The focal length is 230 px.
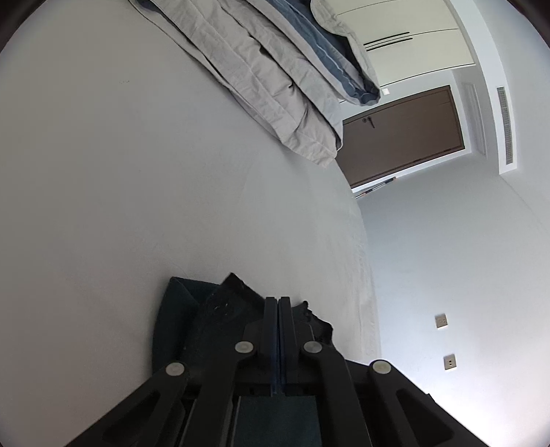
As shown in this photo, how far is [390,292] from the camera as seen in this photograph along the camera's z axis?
63.95 inches

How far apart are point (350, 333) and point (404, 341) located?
119.0cm

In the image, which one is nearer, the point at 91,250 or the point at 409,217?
the point at 91,250

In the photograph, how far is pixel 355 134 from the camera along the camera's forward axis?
8.056 ft

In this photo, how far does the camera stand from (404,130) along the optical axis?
2.237 m

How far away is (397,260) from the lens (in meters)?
1.797

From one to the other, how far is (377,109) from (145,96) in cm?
270.2

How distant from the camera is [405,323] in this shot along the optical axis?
1.356 metres

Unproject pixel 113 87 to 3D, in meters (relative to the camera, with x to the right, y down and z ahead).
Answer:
(-0.184, -0.163, 0.170)

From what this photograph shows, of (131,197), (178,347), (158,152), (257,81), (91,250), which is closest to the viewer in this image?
(91,250)

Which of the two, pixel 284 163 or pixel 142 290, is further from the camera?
pixel 284 163

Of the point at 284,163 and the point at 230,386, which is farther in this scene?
the point at 284,163

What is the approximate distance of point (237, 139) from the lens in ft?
1.227

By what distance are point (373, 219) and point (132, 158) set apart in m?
2.521

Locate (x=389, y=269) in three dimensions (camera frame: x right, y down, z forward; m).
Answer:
(1.028, 0.395, 1.792)

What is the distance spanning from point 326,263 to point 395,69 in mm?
2083

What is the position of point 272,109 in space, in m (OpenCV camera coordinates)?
(-0.007, -0.255, 0.452)

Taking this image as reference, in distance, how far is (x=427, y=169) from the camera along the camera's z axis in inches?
92.53

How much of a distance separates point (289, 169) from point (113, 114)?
435 millimetres

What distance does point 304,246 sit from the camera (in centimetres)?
45.4

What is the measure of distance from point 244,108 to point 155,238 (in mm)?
382

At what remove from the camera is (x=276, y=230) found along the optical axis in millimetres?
379

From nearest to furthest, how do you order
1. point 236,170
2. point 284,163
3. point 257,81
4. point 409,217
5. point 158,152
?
point 158,152 < point 236,170 < point 257,81 < point 284,163 < point 409,217
